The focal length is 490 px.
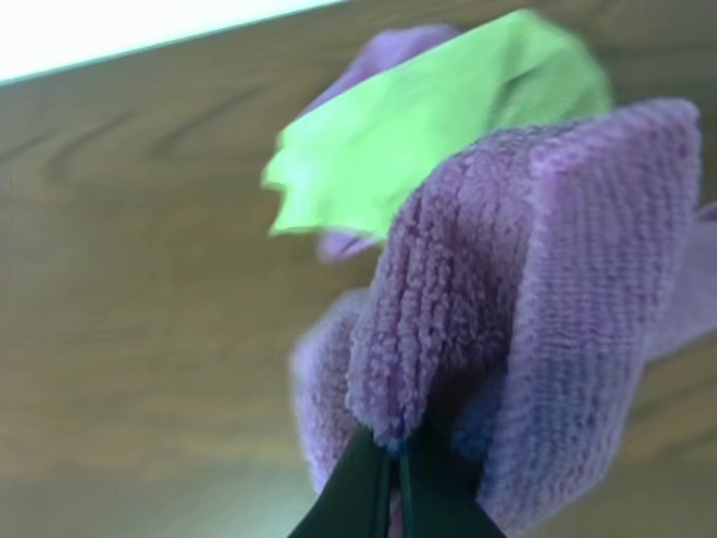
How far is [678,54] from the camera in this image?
297mm

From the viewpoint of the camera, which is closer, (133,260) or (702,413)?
(702,413)

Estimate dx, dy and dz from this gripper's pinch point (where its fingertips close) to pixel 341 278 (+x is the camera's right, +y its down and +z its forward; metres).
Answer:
(-0.016, -0.028, 0.236)

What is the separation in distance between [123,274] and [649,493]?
38.2 cm

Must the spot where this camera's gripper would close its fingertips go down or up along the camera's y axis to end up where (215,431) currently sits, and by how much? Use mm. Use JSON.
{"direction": "down", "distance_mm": 75}

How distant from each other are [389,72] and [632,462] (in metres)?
0.264

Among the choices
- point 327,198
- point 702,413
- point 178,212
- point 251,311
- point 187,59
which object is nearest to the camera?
point 702,413

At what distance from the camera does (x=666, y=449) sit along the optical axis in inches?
9.95

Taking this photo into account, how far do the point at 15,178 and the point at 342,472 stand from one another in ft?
1.619

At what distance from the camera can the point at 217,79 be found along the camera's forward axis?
0.403 metres

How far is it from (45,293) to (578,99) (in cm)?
41.9

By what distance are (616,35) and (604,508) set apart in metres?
0.296

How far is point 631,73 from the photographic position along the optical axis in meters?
0.303

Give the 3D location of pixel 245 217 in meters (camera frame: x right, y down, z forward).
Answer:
(-0.083, -0.038, 0.364)

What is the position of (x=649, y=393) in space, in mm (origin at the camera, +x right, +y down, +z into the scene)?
(163, 70, 261)

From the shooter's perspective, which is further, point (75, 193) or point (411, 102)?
point (75, 193)

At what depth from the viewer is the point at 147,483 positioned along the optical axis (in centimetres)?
33.9

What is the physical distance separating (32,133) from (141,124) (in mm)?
118

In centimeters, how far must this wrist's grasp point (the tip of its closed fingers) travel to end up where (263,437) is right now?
24.8

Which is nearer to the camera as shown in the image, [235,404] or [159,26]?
[235,404]

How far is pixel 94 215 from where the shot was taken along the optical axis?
16.01 inches

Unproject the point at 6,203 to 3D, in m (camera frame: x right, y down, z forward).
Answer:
(-0.307, -0.057, 0.438)

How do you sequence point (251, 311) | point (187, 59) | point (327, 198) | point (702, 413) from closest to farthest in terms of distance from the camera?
point (702, 413) → point (327, 198) → point (251, 311) → point (187, 59)

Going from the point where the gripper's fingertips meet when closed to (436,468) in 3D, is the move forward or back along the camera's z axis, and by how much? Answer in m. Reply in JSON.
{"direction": "back", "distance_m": 0.028}

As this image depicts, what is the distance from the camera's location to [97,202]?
409 millimetres

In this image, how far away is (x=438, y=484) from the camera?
2.46 inches

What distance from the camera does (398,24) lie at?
36.6 centimetres
